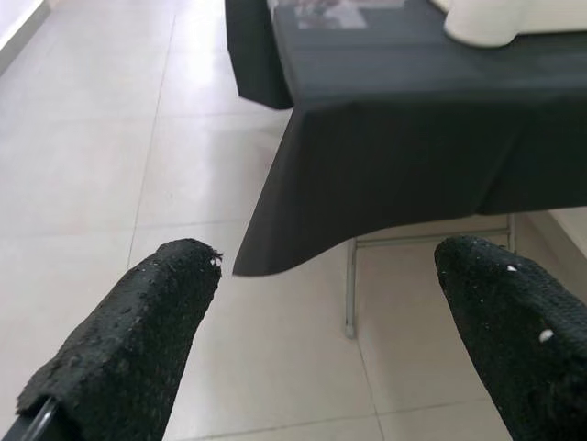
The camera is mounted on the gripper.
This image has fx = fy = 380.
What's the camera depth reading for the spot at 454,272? about 9.1 cm
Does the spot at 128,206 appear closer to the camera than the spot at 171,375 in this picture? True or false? false
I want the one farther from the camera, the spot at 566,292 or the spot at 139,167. the spot at 139,167
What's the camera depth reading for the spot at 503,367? about 7.1 cm
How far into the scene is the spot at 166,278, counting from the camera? about 7.5 cm
